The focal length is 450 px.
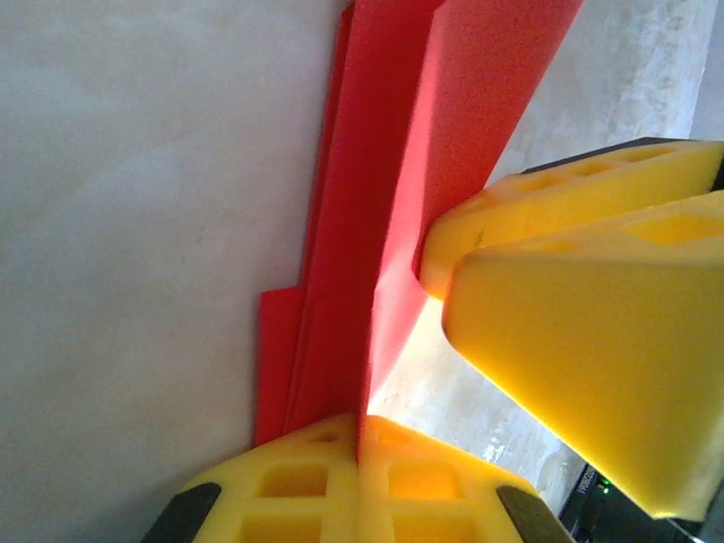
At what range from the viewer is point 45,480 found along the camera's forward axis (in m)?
0.053

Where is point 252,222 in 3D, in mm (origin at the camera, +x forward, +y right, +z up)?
(68, -15, 8)

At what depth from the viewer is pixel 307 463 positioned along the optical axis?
0.071 metres

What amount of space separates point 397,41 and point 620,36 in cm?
17.6

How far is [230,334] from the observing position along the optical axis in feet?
0.226

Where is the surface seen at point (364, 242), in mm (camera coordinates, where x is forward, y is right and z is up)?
(80, 2, 6)

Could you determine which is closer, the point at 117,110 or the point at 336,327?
the point at 117,110

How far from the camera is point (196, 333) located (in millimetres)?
64

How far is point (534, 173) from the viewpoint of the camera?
10.4 cm

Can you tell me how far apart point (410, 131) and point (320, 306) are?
0.112ft

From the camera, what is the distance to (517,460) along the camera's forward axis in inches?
8.18

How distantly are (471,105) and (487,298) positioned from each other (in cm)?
4.2

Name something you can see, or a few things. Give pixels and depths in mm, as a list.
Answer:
- sheet (375, 170): 77 mm

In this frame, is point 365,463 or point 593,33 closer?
point 365,463

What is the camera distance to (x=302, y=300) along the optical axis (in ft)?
0.255

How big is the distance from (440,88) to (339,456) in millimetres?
65

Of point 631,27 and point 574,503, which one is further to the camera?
point 574,503

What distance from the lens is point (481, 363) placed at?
6.7cm
